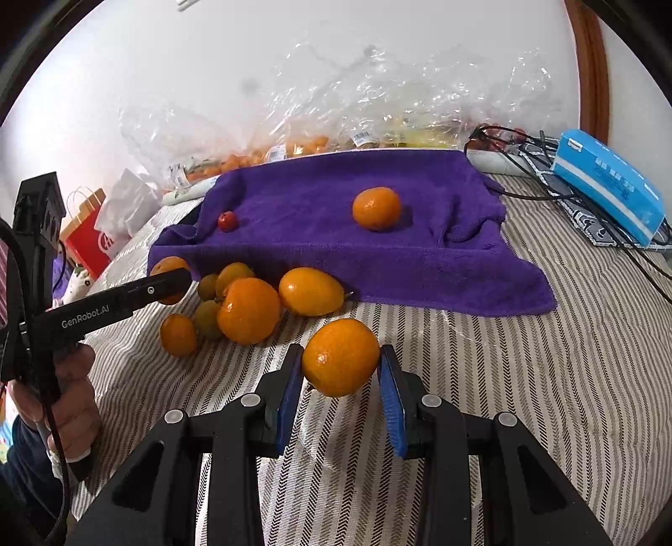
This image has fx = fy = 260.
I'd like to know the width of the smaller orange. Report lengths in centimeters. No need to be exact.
Approximately 3 centimeters.
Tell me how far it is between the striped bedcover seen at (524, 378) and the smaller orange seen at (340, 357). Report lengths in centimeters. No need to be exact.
roughly 10 centimeters
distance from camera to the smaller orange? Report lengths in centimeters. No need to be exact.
The camera is 10 centimeters from the smaller orange.
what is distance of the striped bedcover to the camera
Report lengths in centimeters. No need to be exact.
11 centimeters, roughly.
